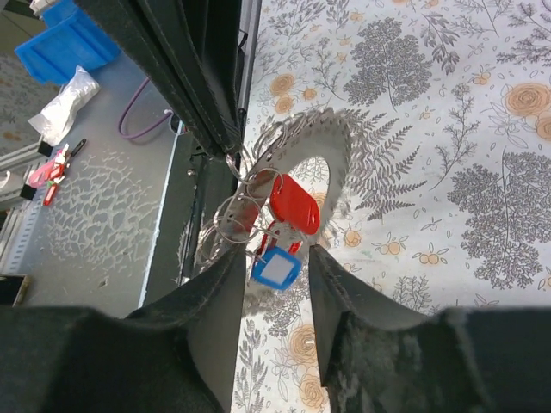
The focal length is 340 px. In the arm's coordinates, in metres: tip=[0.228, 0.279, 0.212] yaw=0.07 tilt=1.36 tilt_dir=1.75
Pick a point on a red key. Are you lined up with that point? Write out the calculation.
Red key: at (294, 206)
Spot straight below the gripper: (374, 317)
Error right in the picture ≈ 0.003 m
Error up in the picture ≈ 0.028 m
Picture right, in the arm's axes = (cos(yaw), sin(yaw)) = (cos(0.07), sin(0.07)) = (0.998, 0.070)
Picture up, in the arm's axes = (-sin(yaw), cos(yaw)) = (-0.070, 0.998)
Move = error right · picture right + error up · picture up = 0.003 · (0.998, 0.070) + 0.028 · (-0.070, 0.998) = (0.001, 0.028) m
Target = tip + move = (0.228, 0.279) + (0.001, 0.028) = (0.229, 0.307) m
Length of the move = √(0.001² + 0.028²) = 0.028 m
Lined up (within 0.02 m)? 0.028 ≥ 0.02, so no
